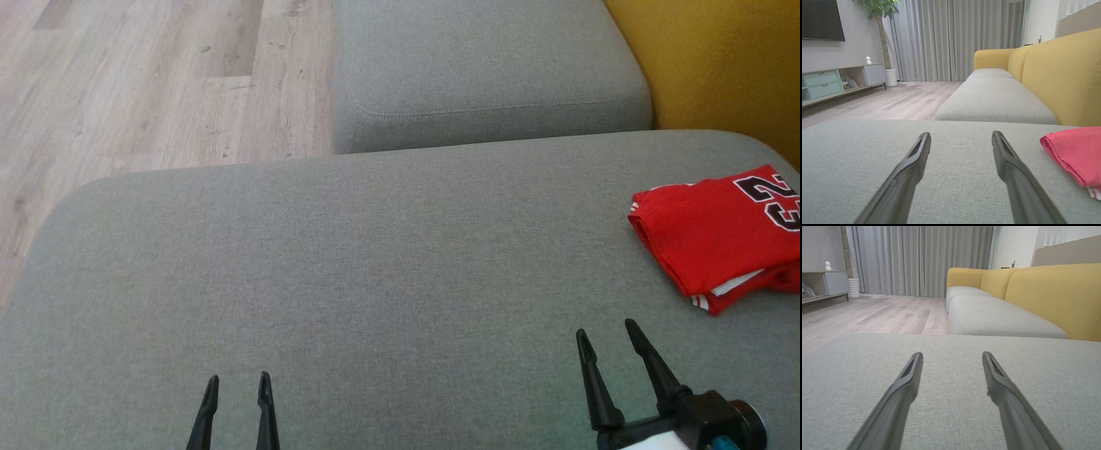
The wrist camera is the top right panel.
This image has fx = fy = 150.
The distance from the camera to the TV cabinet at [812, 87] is 72 inches.
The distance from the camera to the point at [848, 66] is 91 inches.
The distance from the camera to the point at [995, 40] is 133 inches.
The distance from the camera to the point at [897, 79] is 164 inches.
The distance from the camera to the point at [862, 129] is 18 inches.
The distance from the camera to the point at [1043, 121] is 24 inches.
